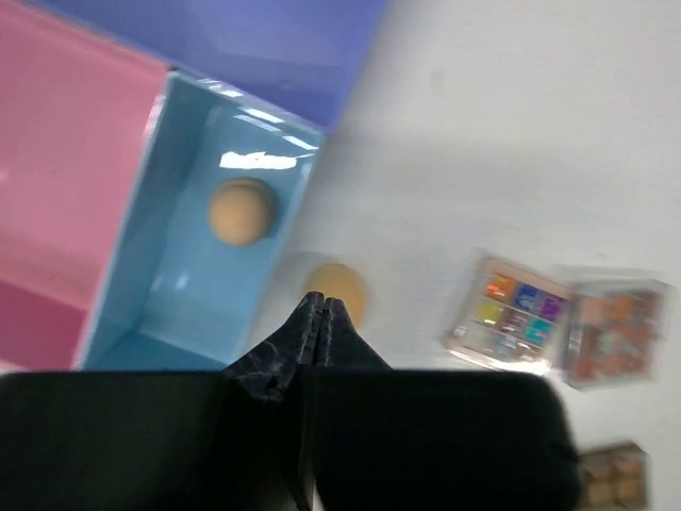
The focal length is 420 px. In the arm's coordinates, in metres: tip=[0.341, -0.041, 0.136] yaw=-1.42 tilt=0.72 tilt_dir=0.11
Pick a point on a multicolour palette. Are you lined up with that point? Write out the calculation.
Multicolour palette: pixel (504, 330)
Where the gripper would land, going straight down: (326, 253)
Error right in the image: about 0.124 m
Error up in the image: about -0.054 m
Image right, in the arm's axes = (cos(yaw), sin(yaw)) = (cos(-1.42), sin(-1.42)) = (0.150, -0.989)
Image up, in the arm's axes = (-sin(yaw), cos(yaw)) = (0.989, 0.150)
Move = error right * image right + error up * image up = 0.124 * (0.150, -0.989) + (-0.054) * (0.989, 0.150) = (-0.035, -0.131) m
Goal = tip + move = (0.341, -0.041) + (-0.035, -0.131) = (0.306, -0.172) m
Length of the move = sqrt((-0.035)^2 + (-0.131)^2) = 0.136 m
Lined up (within 0.02 m)? 0.136 >= 0.02, so no
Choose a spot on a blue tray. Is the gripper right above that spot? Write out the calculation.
Blue tray: pixel (183, 292)
Where the gripper would land, going straight down: (326, 253)
Error right in the image: about -0.093 m
Error up in the image: about -0.025 m
Image right, in the arm's axes = (cos(yaw), sin(yaw)) = (cos(-1.42), sin(-1.42)) = (0.150, -0.989)
Image up, in the arm's axes = (-sin(yaw), cos(yaw)) = (0.989, 0.150)
Move = error right * image right + error up * image up = -0.093 * (0.150, -0.989) + (-0.025) * (0.989, 0.150) = (-0.039, 0.088) m
Goal = tip + move = (0.341, -0.041) + (-0.039, 0.088) = (0.302, 0.047) m
Length of the move = sqrt((-0.039)^2 + 0.088^2) = 0.096 m
Lined up (within 0.02 m)? 0.096 >= 0.02, so no
